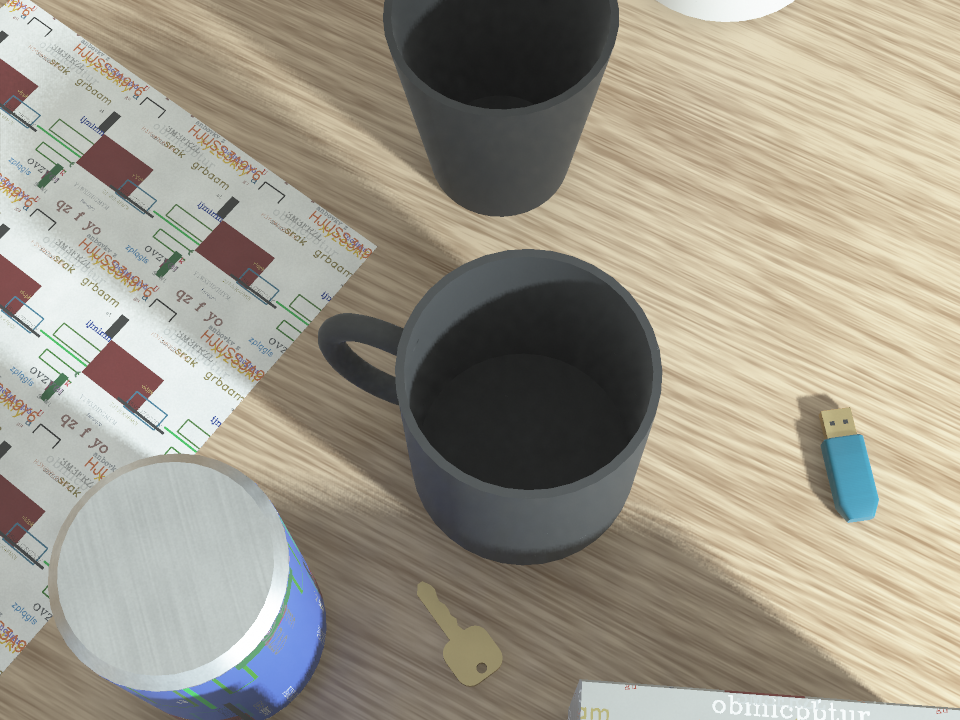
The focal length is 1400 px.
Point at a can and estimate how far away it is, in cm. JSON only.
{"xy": [187, 590], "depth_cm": 42.2}
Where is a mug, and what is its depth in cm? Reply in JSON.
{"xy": [516, 399], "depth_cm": 55.5}
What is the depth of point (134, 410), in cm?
55.9
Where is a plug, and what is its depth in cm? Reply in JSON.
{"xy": [848, 466], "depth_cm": 53.8}
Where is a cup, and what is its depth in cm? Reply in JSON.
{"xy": [500, 75], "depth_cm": 59.4}
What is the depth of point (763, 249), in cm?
58.2
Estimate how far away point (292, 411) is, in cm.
55.9
